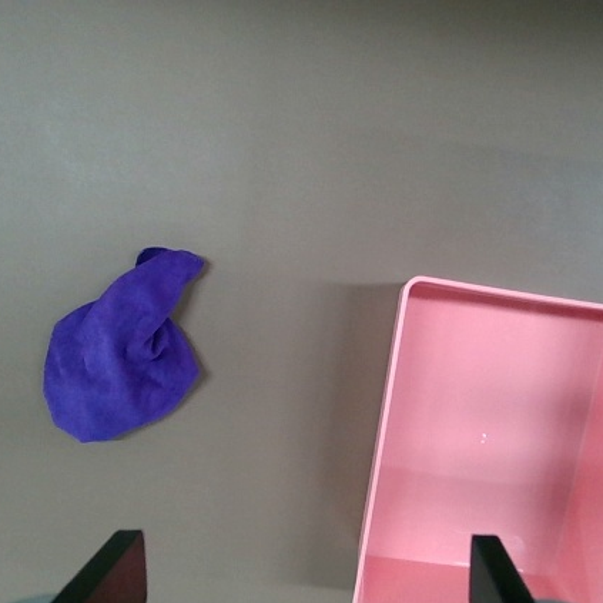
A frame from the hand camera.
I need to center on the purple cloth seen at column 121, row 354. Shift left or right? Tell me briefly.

Should be left.

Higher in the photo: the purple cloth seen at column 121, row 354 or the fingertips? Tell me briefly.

The purple cloth seen at column 121, row 354 is higher in the photo.

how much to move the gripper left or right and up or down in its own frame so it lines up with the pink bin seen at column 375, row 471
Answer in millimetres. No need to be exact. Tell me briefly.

You'd move 38 millimetres to the right and 99 millimetres down.

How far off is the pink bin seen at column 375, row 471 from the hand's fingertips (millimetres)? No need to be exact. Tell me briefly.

About 357 millimetres from the pink bin.

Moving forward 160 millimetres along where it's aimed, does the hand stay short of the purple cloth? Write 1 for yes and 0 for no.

1

